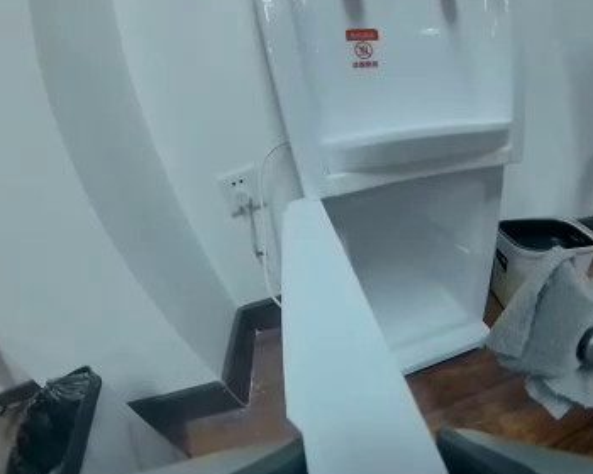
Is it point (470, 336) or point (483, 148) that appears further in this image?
point (470, 336)

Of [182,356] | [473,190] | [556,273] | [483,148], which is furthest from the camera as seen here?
[182,356]

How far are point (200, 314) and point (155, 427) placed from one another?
0.32 metres

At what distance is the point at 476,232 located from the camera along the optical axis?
358 mm

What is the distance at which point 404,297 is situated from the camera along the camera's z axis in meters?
0.41

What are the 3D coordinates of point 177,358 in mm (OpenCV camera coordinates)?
(-236, 212, 448)

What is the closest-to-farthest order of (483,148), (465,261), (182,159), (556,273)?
(556,273), (483,148), (465,261), (182,159)

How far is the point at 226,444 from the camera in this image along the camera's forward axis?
0.42 meters

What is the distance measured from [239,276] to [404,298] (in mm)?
420

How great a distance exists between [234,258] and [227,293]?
0.10 metres

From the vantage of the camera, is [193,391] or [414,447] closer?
[414,447]

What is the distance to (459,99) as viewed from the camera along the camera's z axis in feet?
0.89

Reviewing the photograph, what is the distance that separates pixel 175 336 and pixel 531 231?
0.86 metres

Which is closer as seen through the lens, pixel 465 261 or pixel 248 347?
pixel 465 261

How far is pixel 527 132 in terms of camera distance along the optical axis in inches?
20.15

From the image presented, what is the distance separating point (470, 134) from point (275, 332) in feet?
2.09

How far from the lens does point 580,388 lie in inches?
3.15

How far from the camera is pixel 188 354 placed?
44.5 cm

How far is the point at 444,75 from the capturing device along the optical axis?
263 mm

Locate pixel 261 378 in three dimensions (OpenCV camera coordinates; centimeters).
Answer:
(-9.7, 32.6, 55.6)

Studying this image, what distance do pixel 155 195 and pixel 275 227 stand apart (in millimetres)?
260

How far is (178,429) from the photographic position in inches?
19.29

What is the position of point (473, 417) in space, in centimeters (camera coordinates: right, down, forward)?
(30.5, 31.5, 30.1)
